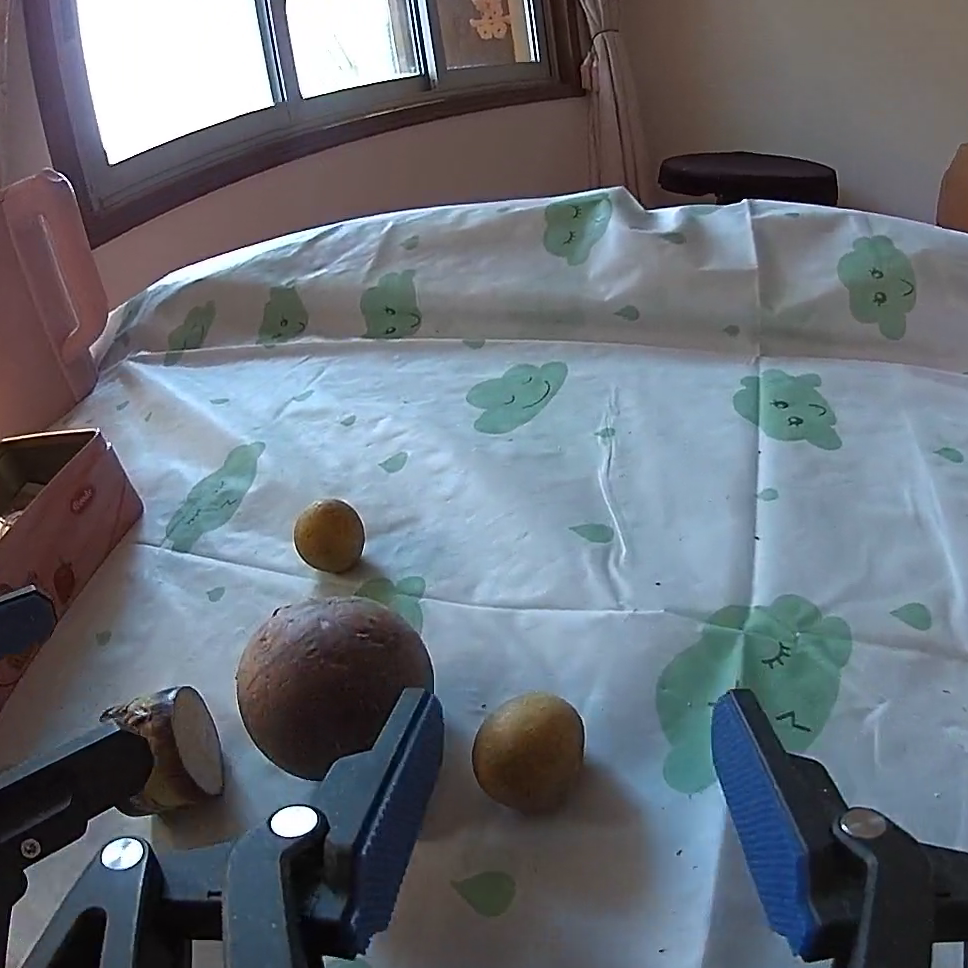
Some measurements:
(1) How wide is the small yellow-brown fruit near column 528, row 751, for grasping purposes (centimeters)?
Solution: That'd be about 2.5 cm.
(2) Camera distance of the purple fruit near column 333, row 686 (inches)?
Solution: It's 4.8 in away.
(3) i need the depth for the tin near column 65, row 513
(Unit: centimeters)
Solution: It's roughly 20.5 cm from the lens.
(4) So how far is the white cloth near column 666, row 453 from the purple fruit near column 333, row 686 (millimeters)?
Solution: My estimate is 156 mm.
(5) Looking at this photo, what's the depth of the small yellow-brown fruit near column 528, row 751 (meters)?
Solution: Roughly 0.128 m from the viewpoint.
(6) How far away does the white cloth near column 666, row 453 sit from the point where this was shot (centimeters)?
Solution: Depth: 23.4 cm.
